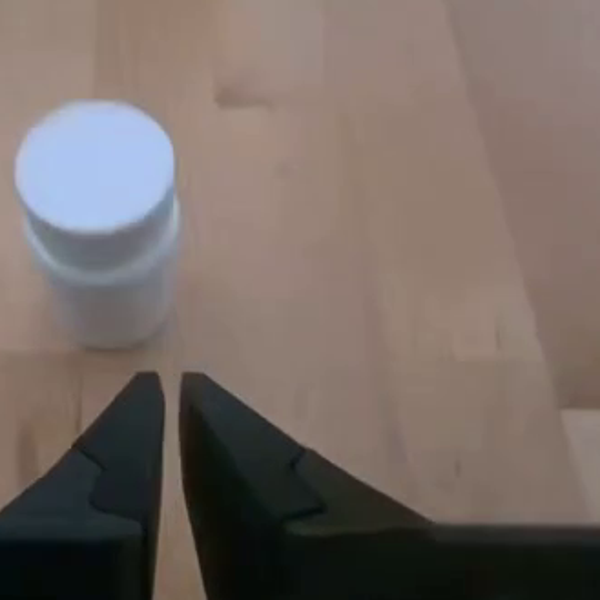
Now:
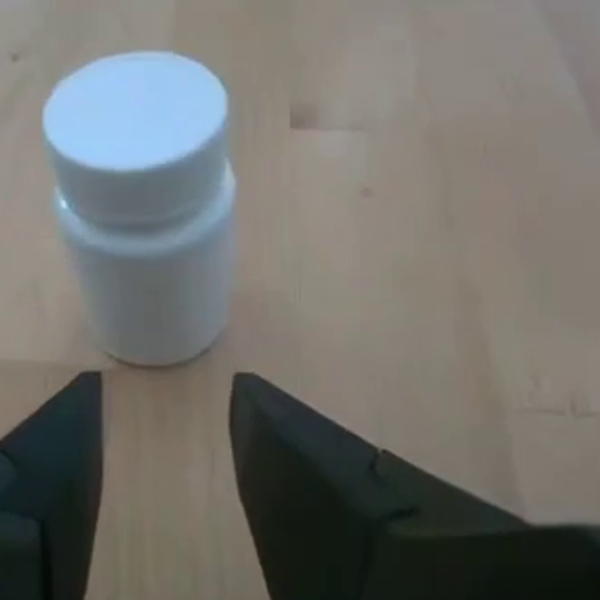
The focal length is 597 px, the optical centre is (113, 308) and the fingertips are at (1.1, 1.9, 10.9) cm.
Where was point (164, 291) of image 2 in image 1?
[125, 304]
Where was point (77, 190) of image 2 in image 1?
[51, 241]
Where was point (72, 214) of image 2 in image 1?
[45, 253]
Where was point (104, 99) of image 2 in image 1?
[68, 157]
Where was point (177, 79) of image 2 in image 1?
[129, 134]
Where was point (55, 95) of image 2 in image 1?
[24, 153]
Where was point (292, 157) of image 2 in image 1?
[217, 134]
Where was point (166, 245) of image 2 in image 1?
[127, 276]
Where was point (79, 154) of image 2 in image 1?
[52, 216]
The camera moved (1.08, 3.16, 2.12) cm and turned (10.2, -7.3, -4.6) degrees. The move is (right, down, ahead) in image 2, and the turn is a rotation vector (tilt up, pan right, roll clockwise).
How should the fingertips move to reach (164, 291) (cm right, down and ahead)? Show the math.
In image 1: (125, 304)
Lens distortion: small
Corrected for the turn = (125, 304) rotated by (-10.2, 7.3, 4.6) degrees = (199, 416)
Shift in y = 416 - 291 = 125 px
Pixels from centre = 416 - 308 = 108 px
Depth = (focal length × move down - pixels from centre × move ahead) / shift = (597 × 3.16 - 108 × 2.12) / 125 = (1886.52 - 228.96) / 125 = 1657.56 / 125 = 13.3 cm
Right of the camera = (x - centre x) × depth / focal length = (164 - 113) × 13.3 / 597 = 1.1 cm
Down from the camera = (y - centre y) × depth / focal length = (291 - 308) × 13.3 / 597 = -0.4 cm
Offset = (right, down, depth) - fingertips = (1.1, -0.4, 13.3) - (1.1, 1.9, 10.9) = (0.0, -2.3, 2.4) cm
If I closed now, would that point be between the fingertips? no
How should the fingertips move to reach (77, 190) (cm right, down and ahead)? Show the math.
In image 1: (51, 241)
Lens distortion: small
Corrected for the turn = (51, 241) rotated by (-10.2, 7.3, 4.6) degrees = (129, 346)
Shift in y = 346 - 190 = 156 px
Pixels from centre = 346 - 308 = 38 px
Depth = (focal length × move down - pixels from centre × move ahead) / shift = (597 × 3.16 - 38 × 2.12) / 156 = (1886.52 - 80.56) / 156 = 1805.96 / 156 = 11.6 cm
Right of the camera = (x - centre x) × depth / focal length = (77 - 113) × 11.6 / 597 = -0.7 cm
Down from the camera = (y - centre y) × depth / focal length = (190 - 308) × 11.6 / 597 = -2.3 cm
Offset = (right, down, depth) - fingertips = (-0.7, -2.3, 11.6) - (1.1, 1.9, 10.9) = (-1.8, -4.2, 0.7) cm
If I closed now, would that point be between the fingertips? no
